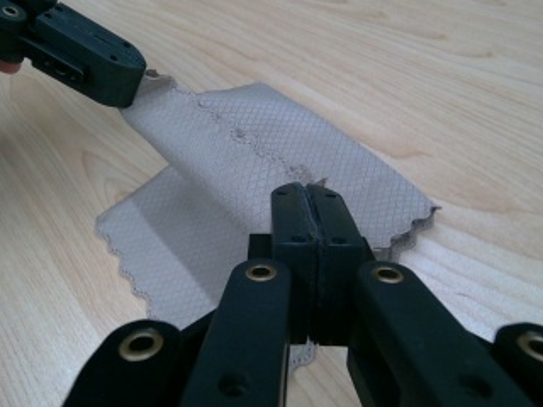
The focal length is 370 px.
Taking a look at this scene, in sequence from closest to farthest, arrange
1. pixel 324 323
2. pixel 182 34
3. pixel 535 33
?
1. pixel 324 323
2. pixel 535 33
3. pixel 182 34

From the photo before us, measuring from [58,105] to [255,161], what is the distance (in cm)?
20.1

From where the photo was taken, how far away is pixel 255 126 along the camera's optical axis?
0.590ft

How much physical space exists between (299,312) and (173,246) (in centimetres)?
11.6

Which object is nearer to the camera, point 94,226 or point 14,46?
point 14,46

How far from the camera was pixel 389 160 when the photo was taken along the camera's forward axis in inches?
7.67

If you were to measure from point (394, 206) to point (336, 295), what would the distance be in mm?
99

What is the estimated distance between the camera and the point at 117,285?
17.3 centimetres

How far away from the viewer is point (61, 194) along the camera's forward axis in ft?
0.692

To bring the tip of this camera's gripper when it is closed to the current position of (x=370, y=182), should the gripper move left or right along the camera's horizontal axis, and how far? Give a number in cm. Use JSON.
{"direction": "right", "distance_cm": 3.6}

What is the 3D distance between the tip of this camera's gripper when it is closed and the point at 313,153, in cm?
7.1

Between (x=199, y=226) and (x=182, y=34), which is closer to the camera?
(x=199, y=226)

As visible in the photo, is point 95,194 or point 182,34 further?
point 182,34

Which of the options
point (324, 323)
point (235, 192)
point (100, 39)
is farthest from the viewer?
point (100, 39)

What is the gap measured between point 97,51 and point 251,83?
10.5cm

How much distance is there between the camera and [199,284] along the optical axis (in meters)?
0.169

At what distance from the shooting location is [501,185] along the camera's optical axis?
0.582 ft

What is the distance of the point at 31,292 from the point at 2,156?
4.31 inches

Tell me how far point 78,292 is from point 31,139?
127mm

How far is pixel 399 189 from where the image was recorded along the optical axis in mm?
170

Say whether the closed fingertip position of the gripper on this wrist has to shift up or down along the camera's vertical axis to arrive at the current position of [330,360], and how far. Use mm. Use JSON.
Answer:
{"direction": "down", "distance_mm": 55}

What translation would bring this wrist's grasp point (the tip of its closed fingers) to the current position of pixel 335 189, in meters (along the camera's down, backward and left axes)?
(-0.013, -0.055, -0.020)

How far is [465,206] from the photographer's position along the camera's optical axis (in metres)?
0.173

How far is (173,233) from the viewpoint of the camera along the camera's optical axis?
18.5 cm

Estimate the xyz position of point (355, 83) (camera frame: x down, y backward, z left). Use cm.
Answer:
(-7.5, -23.2, -5.3)

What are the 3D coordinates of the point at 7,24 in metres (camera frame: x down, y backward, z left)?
(-0.064, -0.132, 0.095)

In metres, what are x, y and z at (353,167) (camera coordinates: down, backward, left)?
(-0.017, -0.173, -0.039)
